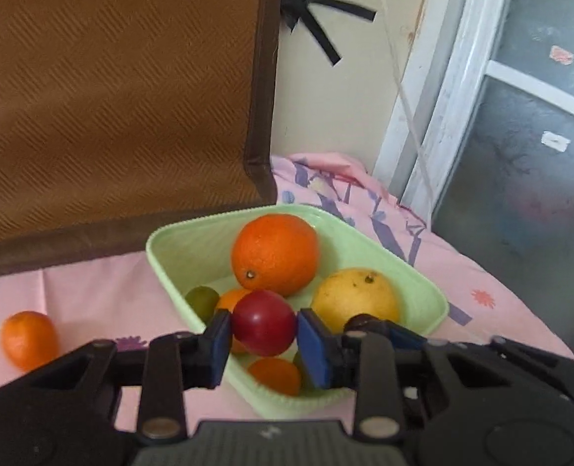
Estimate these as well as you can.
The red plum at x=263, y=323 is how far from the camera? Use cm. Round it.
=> 14 centimetres
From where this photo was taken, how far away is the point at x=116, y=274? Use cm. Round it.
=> 28 centimetres
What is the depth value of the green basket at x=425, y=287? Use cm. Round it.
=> 27 centimetres
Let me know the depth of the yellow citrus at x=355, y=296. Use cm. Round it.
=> 23 centimetres
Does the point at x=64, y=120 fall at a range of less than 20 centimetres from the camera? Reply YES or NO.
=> NO
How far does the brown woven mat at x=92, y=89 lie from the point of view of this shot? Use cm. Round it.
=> 29 centimetres
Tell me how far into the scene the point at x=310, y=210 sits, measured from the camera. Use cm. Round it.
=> 34 centimetres
